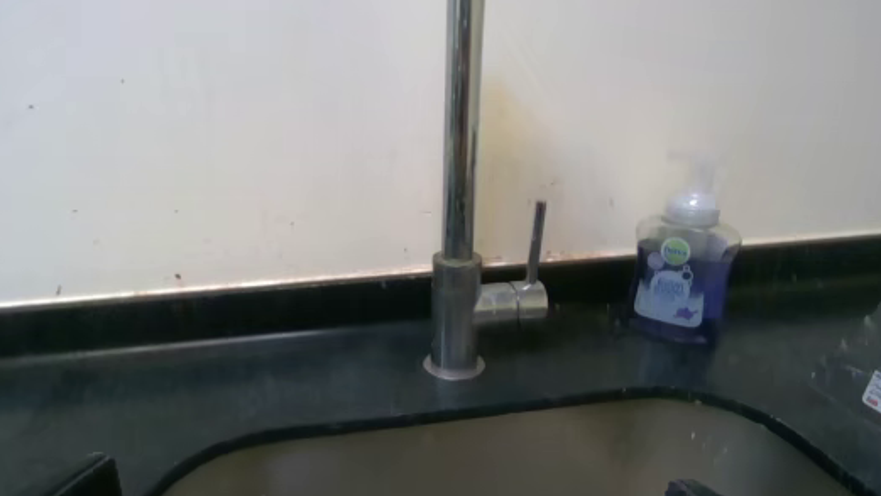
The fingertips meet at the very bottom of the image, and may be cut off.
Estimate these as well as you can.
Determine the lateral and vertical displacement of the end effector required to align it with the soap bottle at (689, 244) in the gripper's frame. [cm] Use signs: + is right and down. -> (+23.8, +9.7)
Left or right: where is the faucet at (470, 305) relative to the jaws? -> right
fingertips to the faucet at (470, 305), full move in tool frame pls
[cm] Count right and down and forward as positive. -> (+5.6, +12.4, +29.1)
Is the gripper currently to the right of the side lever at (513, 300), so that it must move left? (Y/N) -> N.
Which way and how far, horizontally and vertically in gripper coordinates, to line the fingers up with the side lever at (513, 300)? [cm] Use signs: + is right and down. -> (+9.2, +12.9)
